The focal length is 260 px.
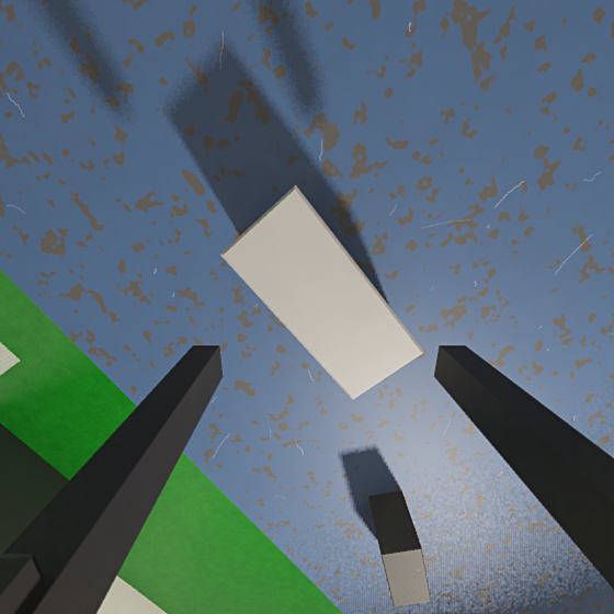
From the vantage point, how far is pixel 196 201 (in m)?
0.17

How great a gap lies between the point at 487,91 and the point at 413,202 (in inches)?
2.62

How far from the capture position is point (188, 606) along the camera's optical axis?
1.76m

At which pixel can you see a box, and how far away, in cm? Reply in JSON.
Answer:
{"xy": [399, 549], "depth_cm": 19.8}

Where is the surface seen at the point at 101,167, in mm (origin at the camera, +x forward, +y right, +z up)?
(161, -125, 85)

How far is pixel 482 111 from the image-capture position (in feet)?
0.49

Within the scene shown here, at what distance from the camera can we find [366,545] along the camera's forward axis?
26.1 centimetres

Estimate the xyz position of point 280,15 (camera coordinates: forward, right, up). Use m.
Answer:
(0.138, -0.014, 0.152)

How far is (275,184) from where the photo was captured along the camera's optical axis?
0.16 metres

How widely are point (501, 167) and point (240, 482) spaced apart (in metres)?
0.31

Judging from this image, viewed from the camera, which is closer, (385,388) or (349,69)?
(349,69)

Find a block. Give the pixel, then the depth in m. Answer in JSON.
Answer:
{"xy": [321, 295], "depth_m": 0.129}

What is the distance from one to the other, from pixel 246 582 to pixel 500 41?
248.3 cm

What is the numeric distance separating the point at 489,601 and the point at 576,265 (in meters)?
0.36

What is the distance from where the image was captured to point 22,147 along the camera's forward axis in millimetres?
158

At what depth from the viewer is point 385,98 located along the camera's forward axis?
14.9 centimetres

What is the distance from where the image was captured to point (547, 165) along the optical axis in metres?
0.16

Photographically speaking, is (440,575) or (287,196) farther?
(440,575)

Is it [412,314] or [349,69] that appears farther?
[412,314]
